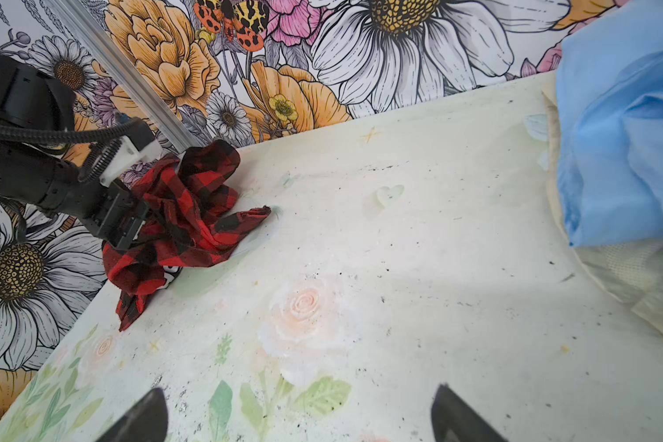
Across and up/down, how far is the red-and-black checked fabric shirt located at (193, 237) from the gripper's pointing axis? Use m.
0.157 m left; 0.121 m down
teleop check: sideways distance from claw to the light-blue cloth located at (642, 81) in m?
0.220 m right
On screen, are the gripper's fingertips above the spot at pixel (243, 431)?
Yep
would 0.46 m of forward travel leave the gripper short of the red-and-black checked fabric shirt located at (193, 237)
Nope
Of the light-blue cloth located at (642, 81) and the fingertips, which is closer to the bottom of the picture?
The fingertips
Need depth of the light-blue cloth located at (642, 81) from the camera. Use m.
Roughly 0.187 m
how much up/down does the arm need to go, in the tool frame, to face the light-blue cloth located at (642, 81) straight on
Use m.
0.084 m up
